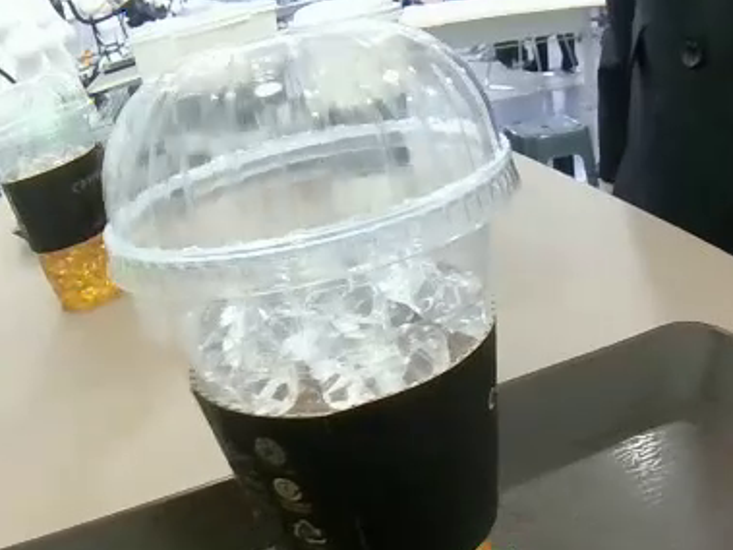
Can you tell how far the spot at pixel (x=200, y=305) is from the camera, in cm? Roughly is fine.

13

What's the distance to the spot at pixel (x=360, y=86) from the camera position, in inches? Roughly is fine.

5

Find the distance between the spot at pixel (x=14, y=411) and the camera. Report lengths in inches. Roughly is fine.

15

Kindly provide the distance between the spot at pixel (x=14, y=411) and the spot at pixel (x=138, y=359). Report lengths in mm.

86

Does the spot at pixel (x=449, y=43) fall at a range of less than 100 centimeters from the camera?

No

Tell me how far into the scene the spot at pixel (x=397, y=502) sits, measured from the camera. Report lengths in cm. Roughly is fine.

15

